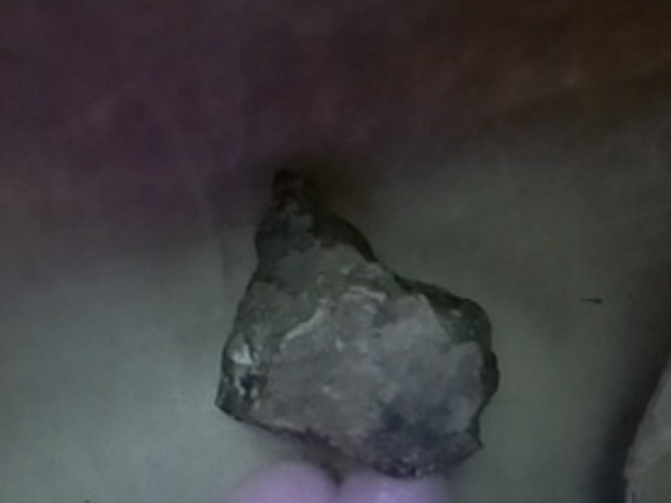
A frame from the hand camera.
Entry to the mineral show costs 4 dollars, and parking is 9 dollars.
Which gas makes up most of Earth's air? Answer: Nitrogen
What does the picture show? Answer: A jagged grey object lies on a pale surface in dim light, with two rounded purplish tips at the bottom edge.
Between the rock at (356, 368) and the spot at pixel (42, 458), how far is it? [cm] Answer: 4.9
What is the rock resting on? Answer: A pale, plain surface
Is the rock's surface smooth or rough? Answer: Rough and uneven
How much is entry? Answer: Entry costs 4 dollars.
